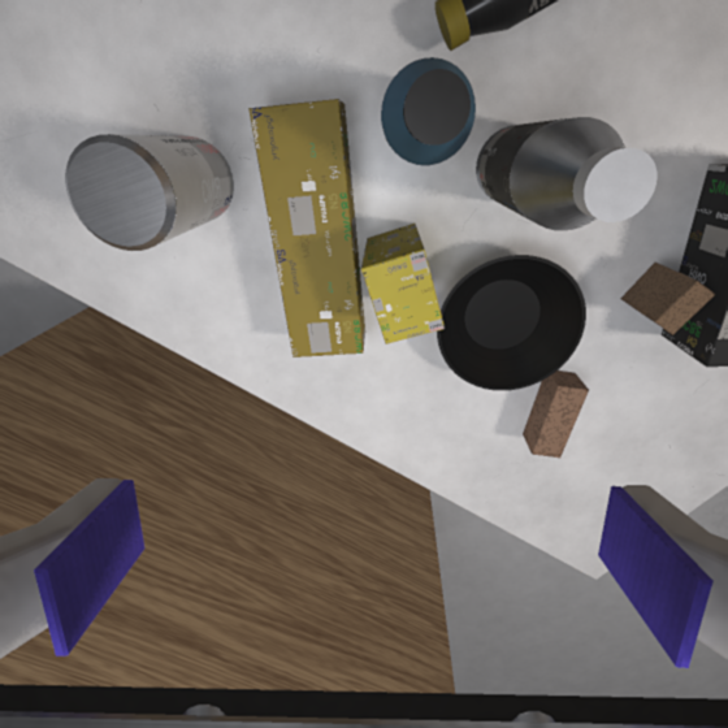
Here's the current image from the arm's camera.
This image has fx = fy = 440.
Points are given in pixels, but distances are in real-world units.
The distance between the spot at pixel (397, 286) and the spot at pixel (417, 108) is 11.5 cm.
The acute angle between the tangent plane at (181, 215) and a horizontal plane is 90°.
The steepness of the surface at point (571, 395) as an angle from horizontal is 1°.
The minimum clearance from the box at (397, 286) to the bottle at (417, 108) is 5.0 cm.
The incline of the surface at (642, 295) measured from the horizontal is 90°.
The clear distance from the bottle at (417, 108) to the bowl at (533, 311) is 9.1 cm.
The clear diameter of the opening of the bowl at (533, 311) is 12.0 cm.
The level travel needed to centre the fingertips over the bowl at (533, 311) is 13.2 cm.
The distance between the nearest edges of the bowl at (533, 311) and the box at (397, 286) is 0.9 cm.
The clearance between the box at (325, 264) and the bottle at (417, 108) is 2.8 cm.
